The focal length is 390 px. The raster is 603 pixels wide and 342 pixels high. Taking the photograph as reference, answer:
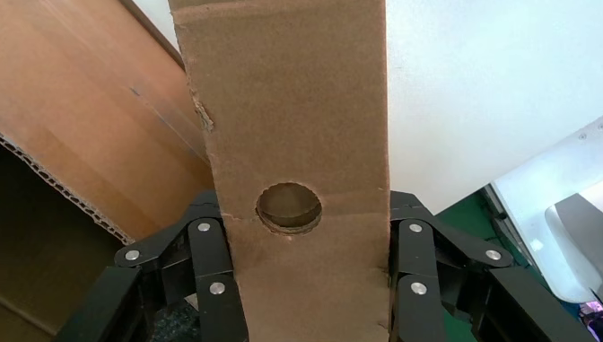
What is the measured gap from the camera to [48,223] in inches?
16.15

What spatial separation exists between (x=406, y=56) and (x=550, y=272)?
0.832 metres

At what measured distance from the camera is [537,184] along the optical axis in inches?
31.56

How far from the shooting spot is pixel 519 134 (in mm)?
379

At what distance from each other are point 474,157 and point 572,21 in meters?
0.133

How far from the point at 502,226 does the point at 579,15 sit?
71.5 cm

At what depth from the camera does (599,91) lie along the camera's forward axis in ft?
1.196

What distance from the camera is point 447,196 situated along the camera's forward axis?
40.7cm

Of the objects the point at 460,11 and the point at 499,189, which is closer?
the point at 460,11

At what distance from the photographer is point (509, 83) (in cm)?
35.1

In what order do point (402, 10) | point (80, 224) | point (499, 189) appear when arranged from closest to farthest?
1. point (402, 10)
2. point (80, 224)
3. point (499, 189)

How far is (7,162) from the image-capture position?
389 millimetres

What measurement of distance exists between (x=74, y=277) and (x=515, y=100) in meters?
0.487

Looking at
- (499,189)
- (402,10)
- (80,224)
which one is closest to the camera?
(402,10)

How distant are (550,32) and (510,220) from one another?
2.073 ft

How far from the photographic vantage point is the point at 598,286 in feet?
2.577

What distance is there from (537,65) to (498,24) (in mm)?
56

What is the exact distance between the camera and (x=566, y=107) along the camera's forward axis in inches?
14.54

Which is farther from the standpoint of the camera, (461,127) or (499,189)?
(499,189)

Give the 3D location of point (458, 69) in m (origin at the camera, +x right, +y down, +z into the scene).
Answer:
(0.131, -0.086, 0.338)

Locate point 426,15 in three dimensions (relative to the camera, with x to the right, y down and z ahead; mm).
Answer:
(97, -121, 311)

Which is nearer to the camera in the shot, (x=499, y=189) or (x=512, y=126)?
(x=512, y=126)

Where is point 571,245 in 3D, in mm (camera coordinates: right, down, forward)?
(518, 144, 787)
